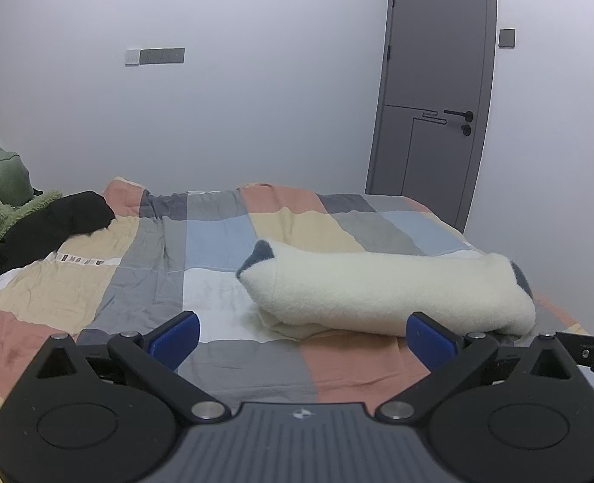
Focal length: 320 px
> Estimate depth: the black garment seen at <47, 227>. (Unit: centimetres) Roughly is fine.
60 centimetres.
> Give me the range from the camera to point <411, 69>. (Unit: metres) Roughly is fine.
1.53 metres.
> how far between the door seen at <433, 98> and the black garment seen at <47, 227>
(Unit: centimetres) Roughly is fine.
166 centimetres.
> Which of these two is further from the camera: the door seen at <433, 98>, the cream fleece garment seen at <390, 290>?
The door.
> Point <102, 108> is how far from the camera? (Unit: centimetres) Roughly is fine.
146 centimetres.
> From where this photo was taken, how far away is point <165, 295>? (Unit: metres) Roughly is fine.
0.52 metres.
